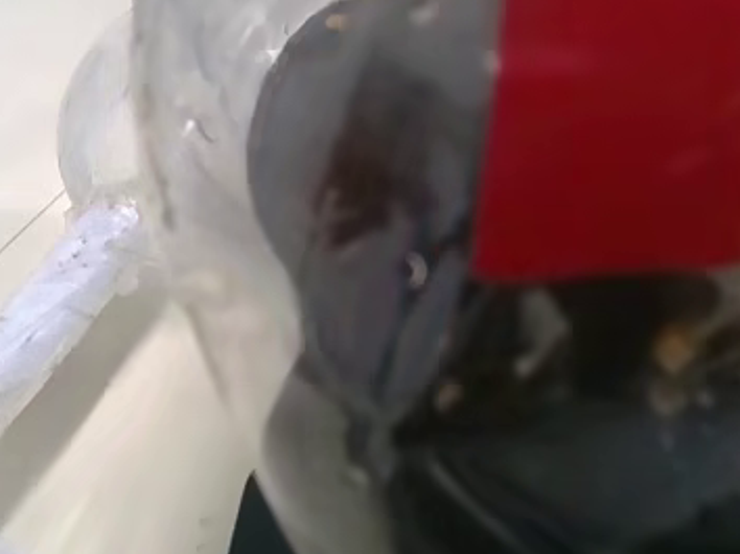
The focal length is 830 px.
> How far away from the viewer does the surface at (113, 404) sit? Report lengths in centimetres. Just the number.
20.1
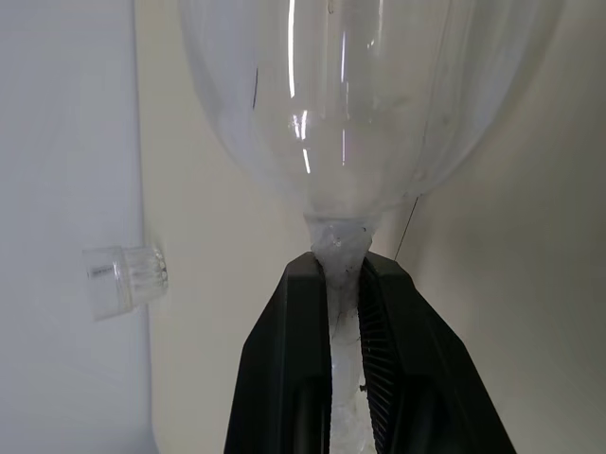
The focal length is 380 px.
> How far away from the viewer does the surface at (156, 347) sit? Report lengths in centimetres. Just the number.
58.6
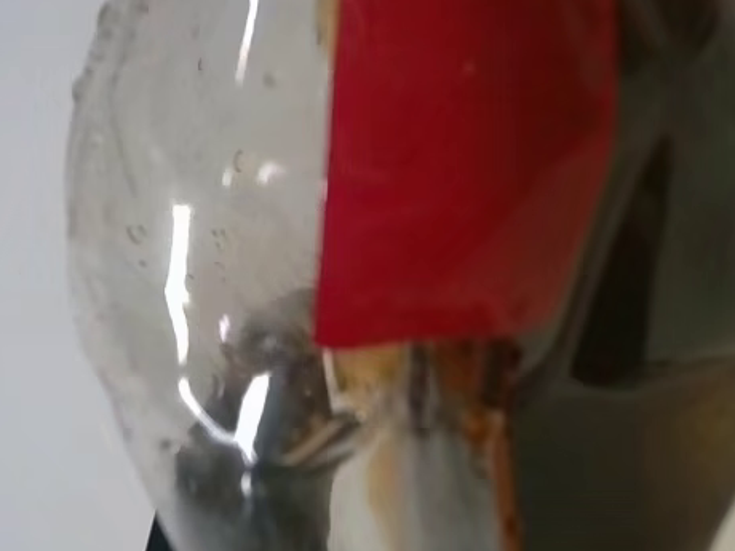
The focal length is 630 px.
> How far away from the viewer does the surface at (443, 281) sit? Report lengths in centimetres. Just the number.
13.3
